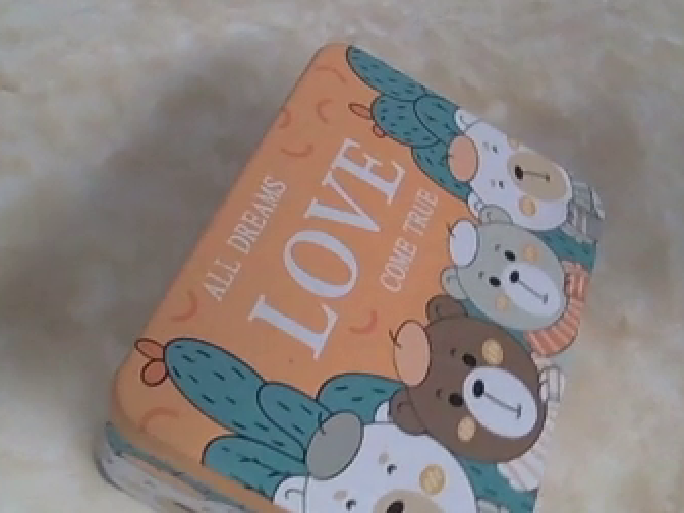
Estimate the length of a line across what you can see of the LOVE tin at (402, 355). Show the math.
True span ≈ 12.6 cm
Opposite edges: (196, 247), (548, 432)
Span in pixels = √((548 - 196)² + (432 - 247)²) = 398 px
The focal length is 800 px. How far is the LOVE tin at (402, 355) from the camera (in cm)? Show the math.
Distance from the camera = focal length · true span / span in pixels = 800 · 12.6 / 398 = 25.3 cm
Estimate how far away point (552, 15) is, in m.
0.49
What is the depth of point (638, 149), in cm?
45.4
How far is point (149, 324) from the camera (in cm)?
22.9
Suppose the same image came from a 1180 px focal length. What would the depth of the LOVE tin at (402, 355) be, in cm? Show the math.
Distance from the camera = focal length · true span / span in pixels = 1180 · 12.6 / 398 = 37.4 cm
